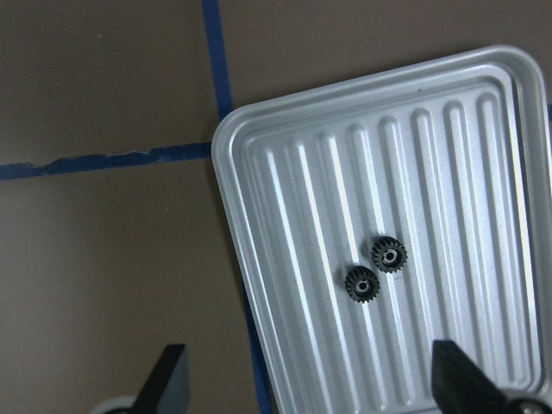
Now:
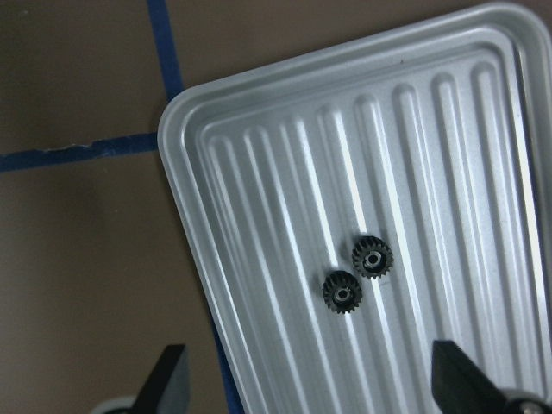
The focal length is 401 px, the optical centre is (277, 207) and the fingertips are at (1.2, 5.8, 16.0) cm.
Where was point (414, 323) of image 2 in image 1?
[422, 313]
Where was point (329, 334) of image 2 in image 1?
[349, 321]
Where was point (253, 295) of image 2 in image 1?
[283, 286]
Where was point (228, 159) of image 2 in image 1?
[268, 167]
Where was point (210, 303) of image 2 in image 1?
[248, 291]
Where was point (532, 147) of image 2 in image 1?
[526, 165]
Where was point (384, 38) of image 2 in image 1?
[405, 71]
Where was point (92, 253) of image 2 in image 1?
[144, 247]
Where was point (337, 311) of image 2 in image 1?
[357, 300]
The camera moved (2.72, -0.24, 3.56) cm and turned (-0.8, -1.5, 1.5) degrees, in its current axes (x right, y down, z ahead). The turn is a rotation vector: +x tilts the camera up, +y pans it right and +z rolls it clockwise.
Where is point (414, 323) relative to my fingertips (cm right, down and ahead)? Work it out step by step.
In image 1: (422, 313)
Lens distortion: small
Corrected for the turn = (422, 313) rotated by (0.8, 1.5, -1.5) degrees = (436, 304)
Shift in x = 436 - 414 = 22 px
Pixels from centre = 436 - 277 = 159 px
Depth = (focal length * move right - pixels from centre * move ahead) / shift = (401 * 2.72 - 159 * 3.56) / 22 = (1090.72 - 566.04) / 22 = 524.68 / 22 = 23.8 cm
Right of the camera = (x - centre x) * depth / focal length = (414 - 277) * 23.8 / 401 = 8.1 cm
Down from the camera = (y - centre y) * depth / focal length = (323 - 207) * 23.8 / 401 = 6.9 cm
From the fingertips = (right, down, depth) - fingertips = (8.1, 6.9, 23.8) - (1.2, 5.8, 16.0) = (6.9, 1.1, 7.8) cm
If I closed now, would that point be between the fingertips? no
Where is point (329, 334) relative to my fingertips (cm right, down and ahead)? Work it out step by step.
In image 1: (349, 321)
Lens distortion: small
Corrected for the turn = (349, 321) rotated by (0.8, 1.5, -1.5) degrees = (362, 313)
Shift in x = 362 - 329 = 33 px
Pixels from centre = 362 - 277 = 85 px
Depth = (focal length * move right - pixels from centre * move ahead) / shift = (401 * 2.72 - 85 * 3.56) / 33 = (1090.72 - 302.6) / 33 = 788.12 / 33 = 23.9 cm
Right of the camera = (x - centre x) * depth / focal length = (329 - 277) * 23.9 / 401 = 3.1 cm
Down from the camera = (y - centre y) * depth / focal length = (334 - 207) * 23.9 / 401 = 7.6 cm
From the fingertips = (right, down, depth) - fingertips = (3.1, 7.6, 23.9) - (1.2, 5.8, 16.0) = (1.9, 1.8, 7.9) cm
If I closed now, would that point be between the fingertips? no
